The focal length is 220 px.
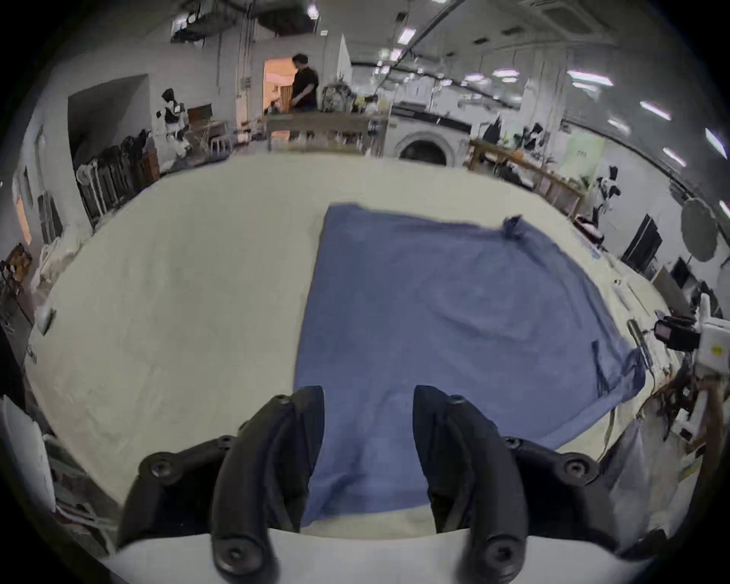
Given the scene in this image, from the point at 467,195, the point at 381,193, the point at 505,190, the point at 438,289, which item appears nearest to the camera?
the point at 438,289

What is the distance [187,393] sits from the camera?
15.4cm

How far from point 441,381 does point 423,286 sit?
14.0 centimetres

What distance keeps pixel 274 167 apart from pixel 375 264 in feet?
1.948

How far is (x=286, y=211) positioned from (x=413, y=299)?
302 millimetres

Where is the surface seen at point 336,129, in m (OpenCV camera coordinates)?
(-0.208, -1.167, 1.264)

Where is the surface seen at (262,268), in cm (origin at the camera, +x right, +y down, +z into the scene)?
(-14.4, -3.3, 28.0)

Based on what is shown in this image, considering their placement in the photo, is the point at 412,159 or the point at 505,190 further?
the point at 412,159

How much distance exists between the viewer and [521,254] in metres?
0.408

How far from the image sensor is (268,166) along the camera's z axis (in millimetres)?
632

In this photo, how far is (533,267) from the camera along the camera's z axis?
38.5 cm

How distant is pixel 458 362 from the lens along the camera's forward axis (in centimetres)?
22.4

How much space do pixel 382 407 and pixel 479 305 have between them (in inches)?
8.05

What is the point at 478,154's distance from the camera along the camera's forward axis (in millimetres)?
1292

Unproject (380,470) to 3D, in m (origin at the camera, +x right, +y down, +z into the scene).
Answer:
(0.013, 0.154, 0.145)

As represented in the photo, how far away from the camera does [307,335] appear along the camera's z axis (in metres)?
0.224

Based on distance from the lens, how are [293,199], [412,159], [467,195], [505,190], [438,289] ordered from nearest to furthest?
[438,289]
[293,199]
[467,195]
[505,190]
[412,159]

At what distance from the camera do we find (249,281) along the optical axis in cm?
26.2

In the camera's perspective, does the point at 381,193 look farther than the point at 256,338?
Yes

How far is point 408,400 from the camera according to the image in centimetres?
19.0

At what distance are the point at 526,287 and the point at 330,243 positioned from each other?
14.38 inches

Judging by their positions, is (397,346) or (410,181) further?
(410,181)

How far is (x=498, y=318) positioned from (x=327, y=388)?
0.252 m
